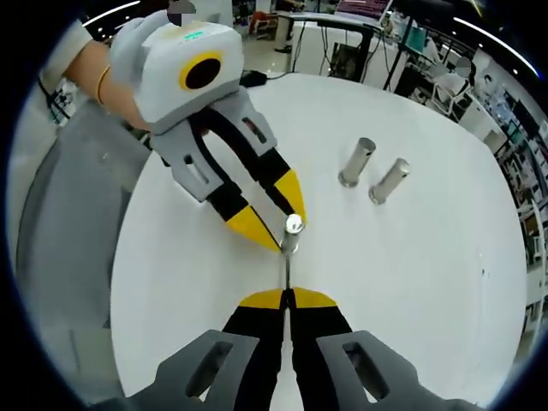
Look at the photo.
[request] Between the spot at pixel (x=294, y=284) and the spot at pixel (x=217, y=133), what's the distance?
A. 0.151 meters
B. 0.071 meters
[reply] A. 0.151 meters
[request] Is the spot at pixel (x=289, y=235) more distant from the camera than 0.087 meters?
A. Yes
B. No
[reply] A. Yes
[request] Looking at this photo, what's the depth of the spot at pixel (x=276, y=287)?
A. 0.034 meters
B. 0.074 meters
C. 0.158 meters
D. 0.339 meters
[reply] C. 0.158 meters
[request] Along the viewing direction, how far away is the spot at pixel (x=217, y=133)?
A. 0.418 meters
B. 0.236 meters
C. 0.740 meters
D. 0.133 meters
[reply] D. 0.133 meters
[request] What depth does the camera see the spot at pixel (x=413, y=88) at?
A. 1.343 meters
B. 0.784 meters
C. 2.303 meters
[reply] A. 1.343 meters
